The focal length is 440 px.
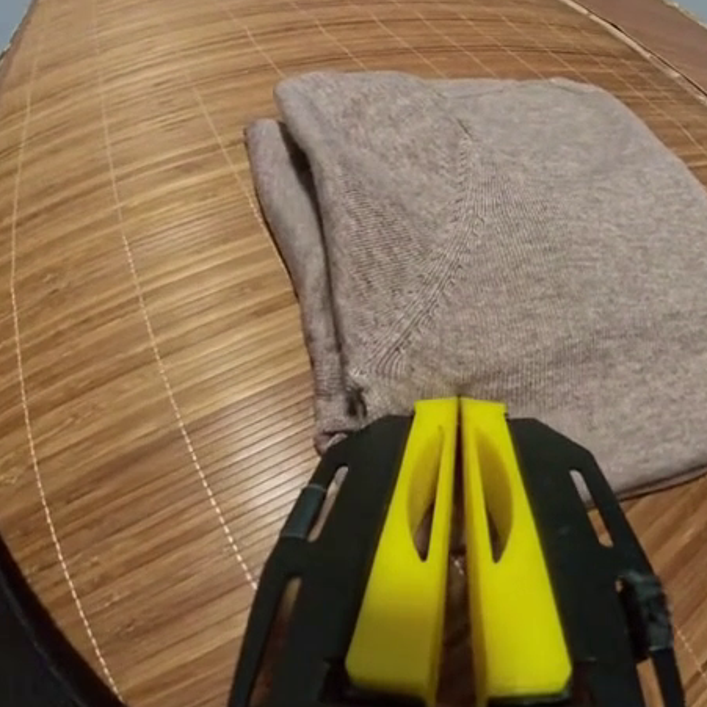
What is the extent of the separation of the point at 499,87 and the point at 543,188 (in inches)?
5.59

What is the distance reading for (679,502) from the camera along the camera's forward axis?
0.570 ft

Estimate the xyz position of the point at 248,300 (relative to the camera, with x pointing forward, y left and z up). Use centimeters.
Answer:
(22.6, 5.4, 2.7)

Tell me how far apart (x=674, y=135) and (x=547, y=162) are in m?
0.274

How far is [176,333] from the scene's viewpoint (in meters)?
0.215

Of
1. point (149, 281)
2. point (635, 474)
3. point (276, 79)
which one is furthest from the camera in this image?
point (276, 79)

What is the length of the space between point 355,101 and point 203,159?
0.348ft

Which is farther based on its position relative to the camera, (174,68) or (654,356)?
(174,68)

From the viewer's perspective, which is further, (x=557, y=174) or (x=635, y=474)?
(x=557, y=174)

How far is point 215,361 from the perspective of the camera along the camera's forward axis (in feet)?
0.682

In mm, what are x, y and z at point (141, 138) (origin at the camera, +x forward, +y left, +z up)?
(298, 161, 158)

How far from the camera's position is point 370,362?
18.1cm

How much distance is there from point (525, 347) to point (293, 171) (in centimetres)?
16.9

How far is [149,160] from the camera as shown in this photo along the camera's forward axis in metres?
0.284

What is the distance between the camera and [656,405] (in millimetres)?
178

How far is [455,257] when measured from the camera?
0.206 metres

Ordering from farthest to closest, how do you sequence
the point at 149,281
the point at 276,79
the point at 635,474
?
1. the point at 276,79
2. the point at 149,281
3. the point at 635,474

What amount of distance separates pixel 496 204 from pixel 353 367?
126mm

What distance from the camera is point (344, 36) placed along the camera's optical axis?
0.402 metres

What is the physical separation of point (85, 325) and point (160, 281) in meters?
0.046

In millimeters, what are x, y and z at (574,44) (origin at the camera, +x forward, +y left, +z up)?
(469, -264, 428)

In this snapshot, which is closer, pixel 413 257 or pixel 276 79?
pixel 413 257

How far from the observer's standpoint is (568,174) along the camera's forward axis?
0.252 metres
